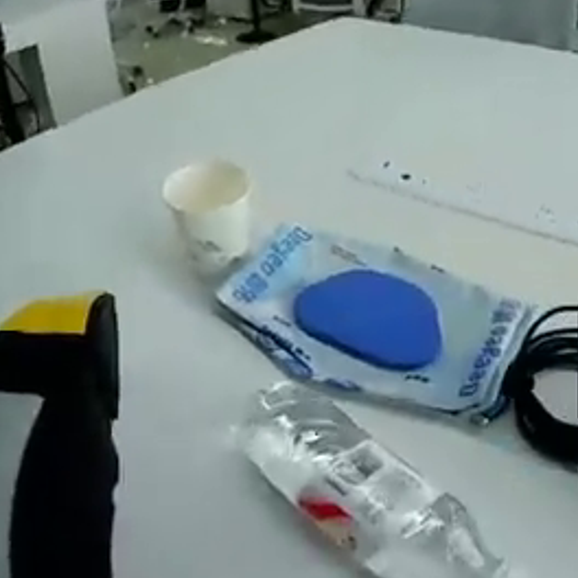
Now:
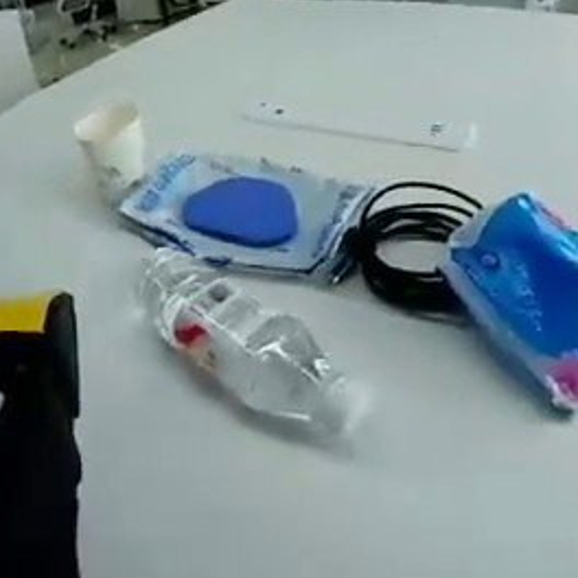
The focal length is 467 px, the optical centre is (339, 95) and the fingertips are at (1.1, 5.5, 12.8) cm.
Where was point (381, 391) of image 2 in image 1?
[539, 567]
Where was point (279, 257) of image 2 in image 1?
[418, 388]
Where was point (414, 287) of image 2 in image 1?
[577, 440]
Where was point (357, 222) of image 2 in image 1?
[516, 354]
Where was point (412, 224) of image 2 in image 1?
[571, 354]
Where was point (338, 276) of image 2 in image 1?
[487, 418]
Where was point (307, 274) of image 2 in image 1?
[453, 415]
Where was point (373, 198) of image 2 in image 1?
[534, 323]
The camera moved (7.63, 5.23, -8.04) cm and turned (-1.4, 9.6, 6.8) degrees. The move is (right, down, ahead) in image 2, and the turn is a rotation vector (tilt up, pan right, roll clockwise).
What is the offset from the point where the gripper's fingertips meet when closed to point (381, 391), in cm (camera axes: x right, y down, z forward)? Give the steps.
In image 1: (539, 567)
Lens distortion: too large to triangulate
Estimated depth ≈ 24.2 cm
Right of the camera ≈ 2.6 cm
Down from the camera ≈ 18.0 cm
Offset = (right, down, depth) − fingertips = (2.6, 18.0, 24.2) − (1.1, 5.5, 12.8) = (1.5, 12.5, 11.4) cm
Between the fingers? no
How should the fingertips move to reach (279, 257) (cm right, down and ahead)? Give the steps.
In image 1: (418, 388)
Lens distortion: too large to triangulate
Estimated depth ≈ 34.4 cm
Right of the camera ≈ -4.7 cm
Down from the camera ≈ 12.5 cm
Offset = (right, down, depth) − fingertips = (-4.7, 12.5, 34.4) − (1.1, 5.5, 12.8) = (-5.8, 7.0, 21.6) cm
Between the fingers? no
